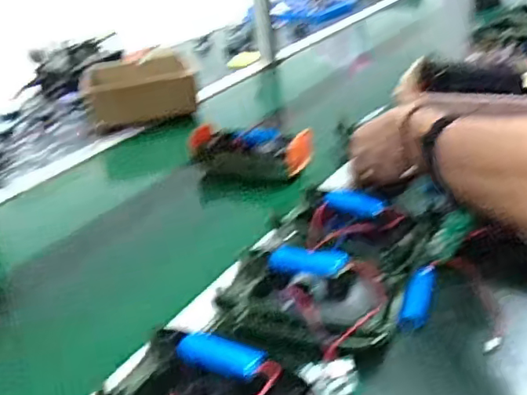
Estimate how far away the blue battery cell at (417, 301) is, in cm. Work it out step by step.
Endpoints: (425, 266), (409, 329)
True span ≈ 5.8 cm
Apparent span = √((425 - 409)² + (329 - 266)²) = 65 px
Focal length ≈ 560 px
Depth = focal length · true span / apparent span = 560 · 5.8 / 65 = 50.0 cm
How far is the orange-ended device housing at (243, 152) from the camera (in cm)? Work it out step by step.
Endpoints: (189, 149), (312, 155)
True span ≈ 17.9 cm
Apparent span = √((312 - 189)² + (155 - 149)²) = 123 px
Depth = focal length · true span / apparent span = 560 · 17.9 / 123 = 81.5 cm
